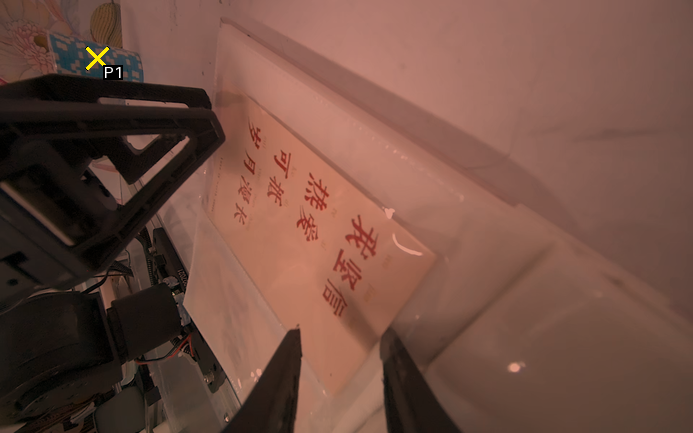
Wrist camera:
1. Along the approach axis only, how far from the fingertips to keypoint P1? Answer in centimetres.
Still 20.6 cm.
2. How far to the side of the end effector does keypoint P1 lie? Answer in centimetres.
I'd say 23.7 cm left.
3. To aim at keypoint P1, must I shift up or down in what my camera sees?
In the picture, up.
